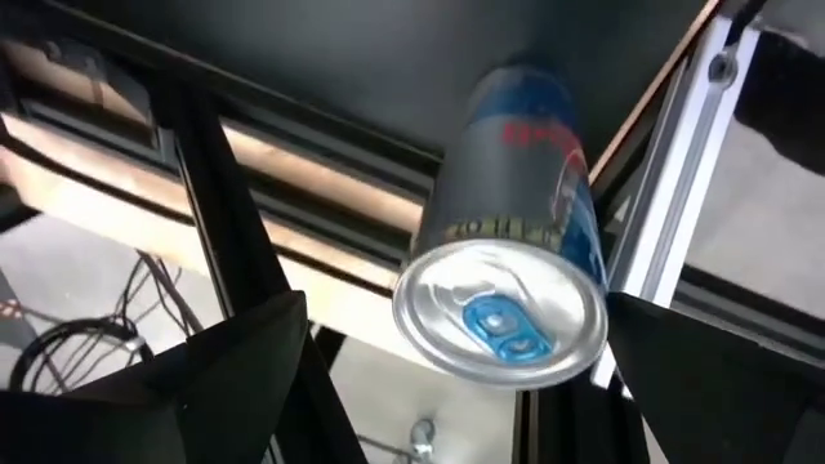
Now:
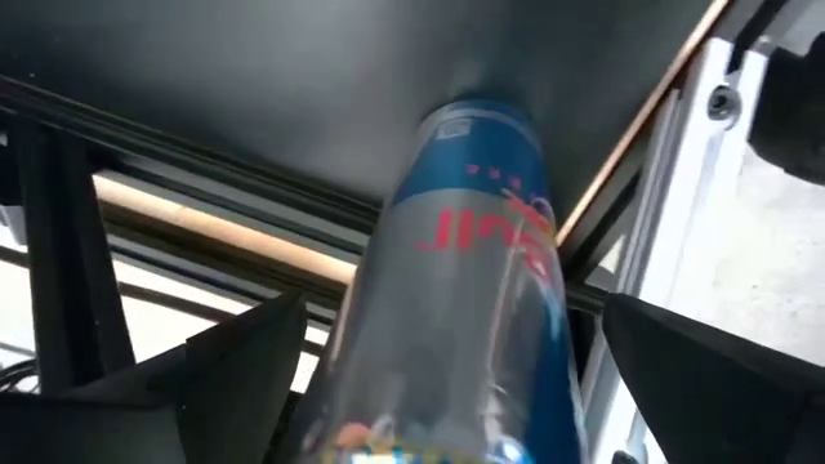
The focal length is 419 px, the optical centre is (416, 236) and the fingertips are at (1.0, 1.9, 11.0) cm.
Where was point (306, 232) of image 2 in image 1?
[381, 175]
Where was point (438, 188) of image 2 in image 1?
[500, 114]
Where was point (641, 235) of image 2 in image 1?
[647, 183]
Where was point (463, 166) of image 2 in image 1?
[518, 101]
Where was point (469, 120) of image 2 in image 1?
[517, 78]
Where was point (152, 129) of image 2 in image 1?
[261, 87]
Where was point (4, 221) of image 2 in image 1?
[159, 143]
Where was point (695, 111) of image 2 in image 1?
[700, 75]
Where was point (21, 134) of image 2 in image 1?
[165, 85]
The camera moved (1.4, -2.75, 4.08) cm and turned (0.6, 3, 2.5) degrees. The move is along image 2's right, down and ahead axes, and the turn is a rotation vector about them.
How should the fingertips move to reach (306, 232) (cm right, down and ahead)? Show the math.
Same point in image 1: (381, 175)
Lens distortion: small
With the camera's turn undone = (381, 175) rotated by (-0.6, -3, -2.5) degrees = (356, 181)
Shift in y = 181 - 232 = -51 px
Pixels from centre = 181 - 236 = -55 px
Depth = (focal length * move down - pixels from centre * move ahead) / shift = (419 * (-2.75) - (-55) * 4.08) / (-51) = (-1152.25 - (-224.4)) / (-51) = -927.85 / (-51) = 18.2 cm
Right of the camera = (x - centre x) * depth / focal length = (306 - 416) * 18.2 / 419 = -4.8 cm
Down from the camera = (y - centre y) * depth / focal length = (232 - 236) * 18.2 / 419 = -0.2 cm
Offset = (right, down, depth) - fingertips = (-4.8, -0.2, 18.2) - (1.0, 1.9, 11.0) = (-5.8, -2.1, 7.2) cm
Between the fingers? no
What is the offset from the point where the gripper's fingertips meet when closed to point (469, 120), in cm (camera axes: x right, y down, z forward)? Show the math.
Same point in image 1: (517, 78)
Lens distortion: small
With the camera's turn undone = (517, 78) rotated by (-0.6, -3, -2.5) degrees = (487, 81)
Shift in y = 81 - 120 = -39 px
Pixels from centre = 81 - 236 = -155 px
Depth = (focal length * move down - pixels from centre * move ahead) / shift = (419 * (-2.75) - (-155) * 4.08) / (-39) = (-1152.25 - (-632.4)) / (-39) = -519.85 / (-39) = 13.3 cm
Right of the camera = (x - centre x) * depth / focal length = (469 - 416) * 13.3 / 419 = 1.7 cm
Down from the camera = (y - centre y) * depth / focal length = (120 - 236) * 13.3 / 419 = -3.7 cm
Offset = (right, down, depth) - fingertips = (1.7, -3.7, 13.3) - (1.0, 1.9, 11.0) = (0.7, -5.6, 2.3) cm
Between the fingers? no
